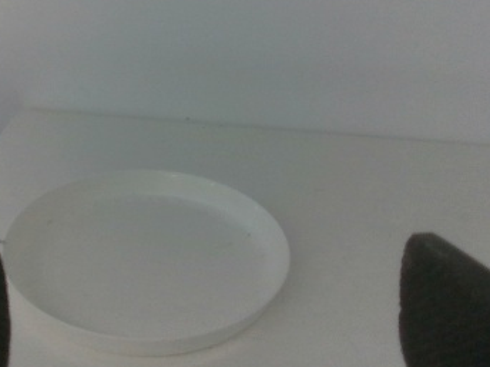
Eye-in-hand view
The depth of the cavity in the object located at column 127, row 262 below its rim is 17 millimetres.
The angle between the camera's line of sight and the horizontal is 29 deg.
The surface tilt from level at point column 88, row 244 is 1 deg.
